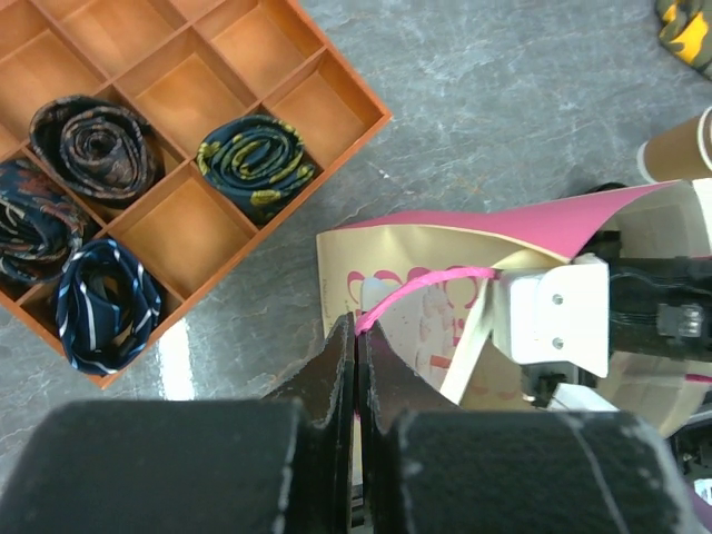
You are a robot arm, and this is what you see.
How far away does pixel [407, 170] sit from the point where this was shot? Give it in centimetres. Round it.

48 cm

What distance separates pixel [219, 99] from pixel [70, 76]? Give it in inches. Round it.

5 in

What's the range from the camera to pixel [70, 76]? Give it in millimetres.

374 mm

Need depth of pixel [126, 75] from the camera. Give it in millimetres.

354 mm

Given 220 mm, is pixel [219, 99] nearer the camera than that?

no

